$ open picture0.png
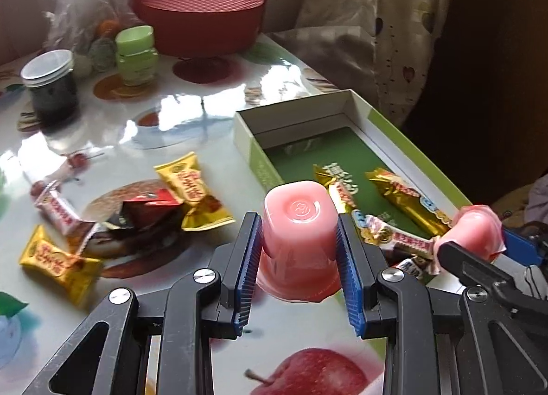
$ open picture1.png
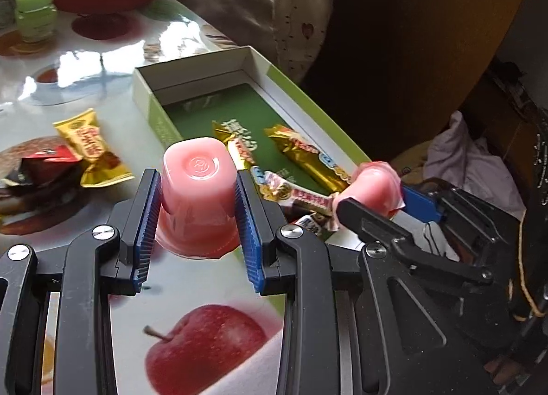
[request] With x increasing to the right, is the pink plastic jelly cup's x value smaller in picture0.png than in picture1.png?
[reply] no
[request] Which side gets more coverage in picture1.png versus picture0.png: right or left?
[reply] right
